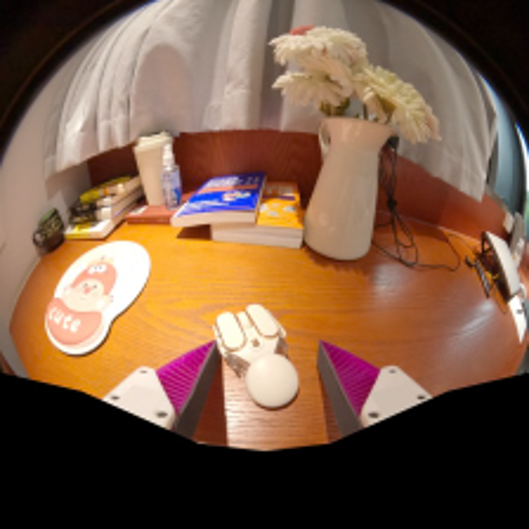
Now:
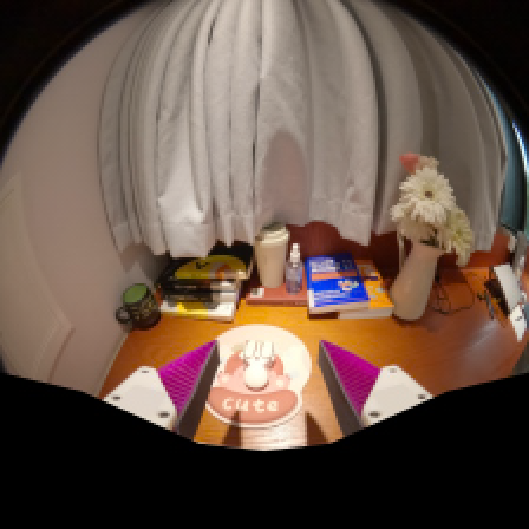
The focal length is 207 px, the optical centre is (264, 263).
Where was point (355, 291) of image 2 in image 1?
[240, 201]
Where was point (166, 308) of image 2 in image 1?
[69, 231]
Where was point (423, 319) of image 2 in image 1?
[366, 263]
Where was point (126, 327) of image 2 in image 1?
[40, 250]
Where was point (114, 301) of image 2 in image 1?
[33, 223]
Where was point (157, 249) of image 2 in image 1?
[57, 167]
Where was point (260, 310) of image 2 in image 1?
[137, 229]
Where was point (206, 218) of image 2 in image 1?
[83, 126]
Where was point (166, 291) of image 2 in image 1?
[72, 215]
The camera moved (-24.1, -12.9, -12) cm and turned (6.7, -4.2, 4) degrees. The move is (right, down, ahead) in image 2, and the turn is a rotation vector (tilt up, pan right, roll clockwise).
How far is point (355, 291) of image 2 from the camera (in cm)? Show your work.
Same point in image 1: (240, 201)
Lens distortion: too large to triangulate
Depth ≈ 46.3 cm
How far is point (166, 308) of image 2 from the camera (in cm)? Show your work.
Same point in image 1: (69, 231)
Lens distortion: too large to triangulate
Depth ≈ 51.4 cm
